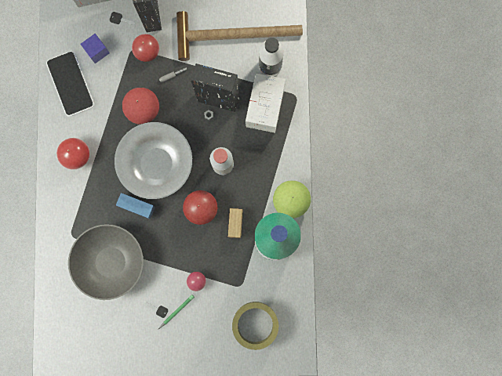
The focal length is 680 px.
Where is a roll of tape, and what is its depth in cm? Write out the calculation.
Location: (255, 344)
Edges: (255, 301), (255, 349)
Size in the image = 349 - 301 = 48 px
Real size ≈ 10.1 cm
Depth = focal length × real size / size in the image = 680 × 10.1 / 48 = 143.1 cm
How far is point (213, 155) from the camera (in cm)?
142.5
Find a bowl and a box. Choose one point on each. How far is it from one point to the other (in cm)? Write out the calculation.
Bowl: at (105, 262), depth ≈ 151.6 cm
Box: at (265, 103), depth ≈ 149.9 cm
Difference across the image ≈ 50.1 cm
Depth difference = 151.6 - 149.9 = 1.7 cm
Distance = √(difference across the image² + depth difference²) = √(50.1² + 1.7²) = 50.1 cm
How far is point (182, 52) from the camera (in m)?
1.550
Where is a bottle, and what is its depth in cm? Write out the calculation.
Location: (222, 160)
Edges: (210, 160), (232, 160)
Size in the image = 232 - 210 = 22 px
Real size ≈ 4.7 cm
Depth = focal length × real size / size in the image = 680 × 4.7 / 22 = 145.3 cm
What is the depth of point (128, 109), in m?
1.492
